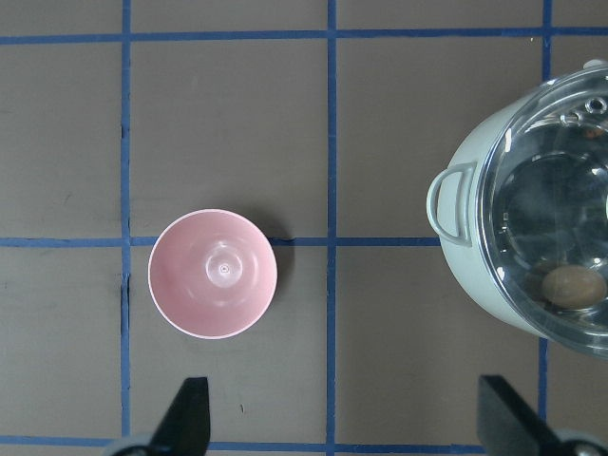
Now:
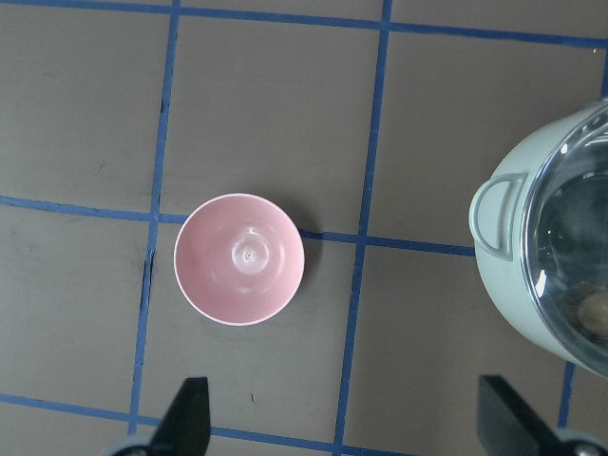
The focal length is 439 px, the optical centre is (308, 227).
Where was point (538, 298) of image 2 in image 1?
[500, 280]
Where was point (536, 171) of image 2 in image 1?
[483, 159]
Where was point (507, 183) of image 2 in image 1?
[460, 173]
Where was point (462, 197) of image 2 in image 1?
[423, 190]
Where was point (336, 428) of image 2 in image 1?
[327, 428]
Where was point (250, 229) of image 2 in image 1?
[221, 243]
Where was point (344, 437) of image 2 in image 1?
[335, 436]
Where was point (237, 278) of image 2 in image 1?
[214, 293]
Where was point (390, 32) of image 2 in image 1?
[337, 40]
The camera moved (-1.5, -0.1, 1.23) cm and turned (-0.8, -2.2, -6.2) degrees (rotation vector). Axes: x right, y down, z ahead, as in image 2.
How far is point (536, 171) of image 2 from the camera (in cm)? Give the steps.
In image 1: (483, 159)
Lens distortion: small
Without the rotation = (483, 159) rotated by (0.8, 2.2, 6.2) degrees = (510, 172)
Parallax in x = 510 − 536 = -26 px
Pixels from centre = 510 − 308 = 202 px
Depth = (focal length × move right − pixels from centre × move ahead) ÷ parallax = (439 × (-1.5) − 202 × 1.23) ÷ (-26) = (-658.5 − 248.46) ÷ (-26) = -906.96 ÷ (-26) = 34.9 cm
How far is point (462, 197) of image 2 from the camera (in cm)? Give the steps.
In image 1: (423, 190)
Lens distortion: small
Without the rotation = (423, 190) rotated by (0.8, 2.2, 6.2) degrees = (445, 197)
Parallax in x = 445 − 462 = -17 px
Pixels from centre = 445 − 308 = 137 px
Depth = (focal length × move right − pixels from centre × move ahead) ÷ parallax = (439 × (-1.5) − 137 × 1.23) ÷ (-17) = (-658.5 − 168.51) ÷ (-17) = -827.01 ÷ (-17) = 48.6 cm
